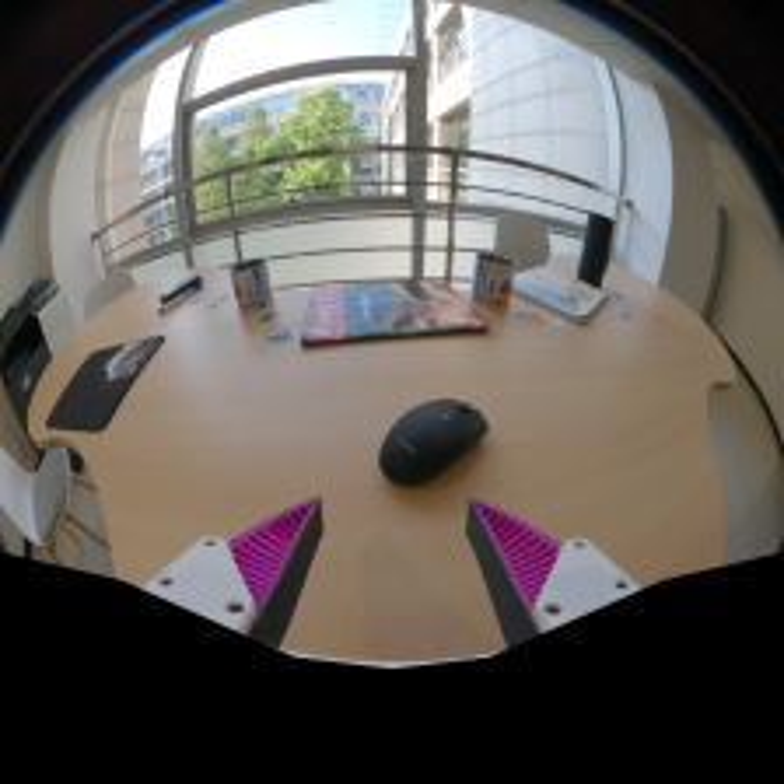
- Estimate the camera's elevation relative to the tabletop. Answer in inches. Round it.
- 9 in
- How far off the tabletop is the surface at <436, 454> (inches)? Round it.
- 1 in
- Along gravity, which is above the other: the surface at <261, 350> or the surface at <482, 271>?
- The surface at <482, 271>
